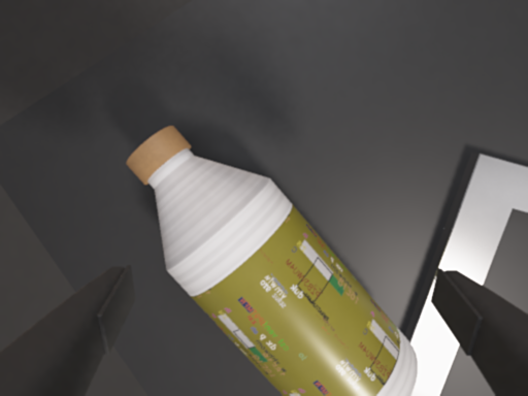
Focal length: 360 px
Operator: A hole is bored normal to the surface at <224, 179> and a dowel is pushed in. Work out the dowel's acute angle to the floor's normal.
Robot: ~58°.
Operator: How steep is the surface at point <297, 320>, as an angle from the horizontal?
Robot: ~11°.
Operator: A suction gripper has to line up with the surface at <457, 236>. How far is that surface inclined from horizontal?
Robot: ~1°.
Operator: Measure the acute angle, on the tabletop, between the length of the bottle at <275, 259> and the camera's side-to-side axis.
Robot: ~50°.
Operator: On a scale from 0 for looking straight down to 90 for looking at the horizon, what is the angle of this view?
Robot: ~9°.
